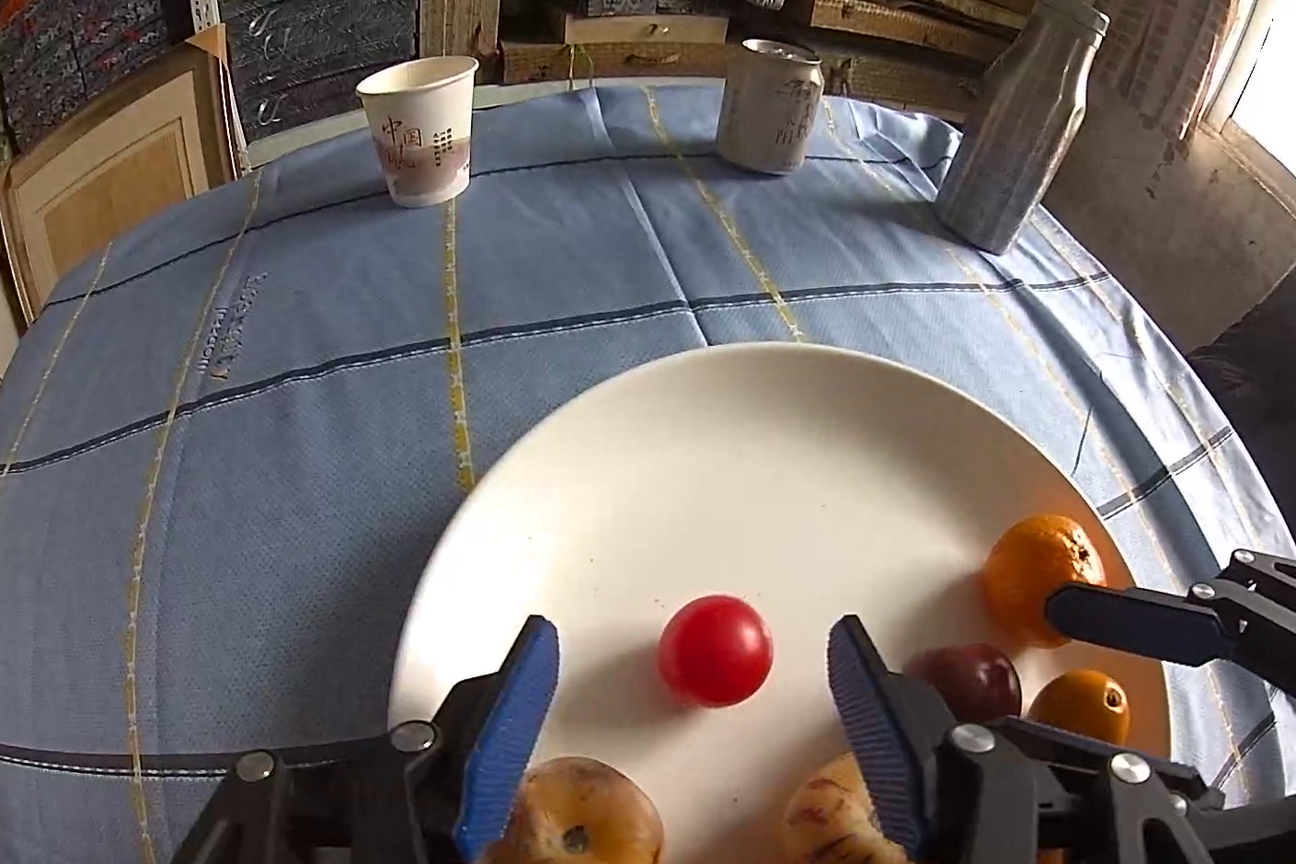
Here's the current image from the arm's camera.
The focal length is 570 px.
[request] Starting above the paper cup seen at (418,130), does the gripper need to move left in the image to reach the bottle seen at (1024,130)?
[reply] no
[request] To drag the paper cup seen at (418,130) away from the bottle seen at (1024,130), should I pull it leftward in the picture?
[reply] yes
[request] Suppose a cable pulls the red tomato seen at (716,650) and the can seen at (771,109) toward the lens at the same speed. Does the can seen at (771,109) arrive first?
[reply] no
